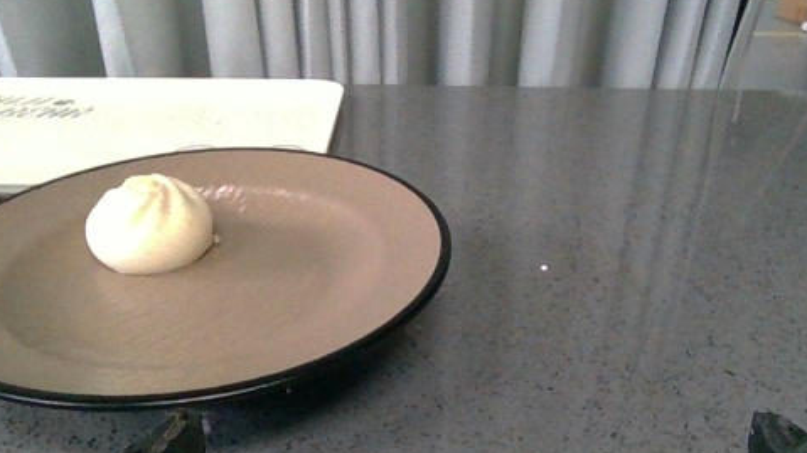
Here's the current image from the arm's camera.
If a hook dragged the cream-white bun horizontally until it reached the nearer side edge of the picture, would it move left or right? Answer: left
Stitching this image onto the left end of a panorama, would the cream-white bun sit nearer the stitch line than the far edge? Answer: no
